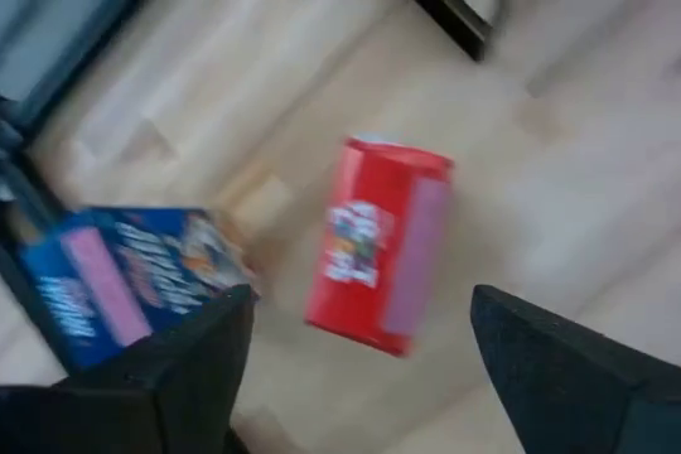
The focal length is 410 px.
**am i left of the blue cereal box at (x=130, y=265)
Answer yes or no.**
no

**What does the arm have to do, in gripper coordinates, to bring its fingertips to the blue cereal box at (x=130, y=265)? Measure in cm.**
9.8 cm left, 2.1 cm down, 6.9 cm forward

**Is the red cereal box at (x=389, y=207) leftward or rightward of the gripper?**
right

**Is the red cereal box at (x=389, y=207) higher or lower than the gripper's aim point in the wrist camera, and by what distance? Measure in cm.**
1.5 cm up

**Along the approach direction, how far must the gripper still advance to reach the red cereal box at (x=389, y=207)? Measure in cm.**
3.8 cm

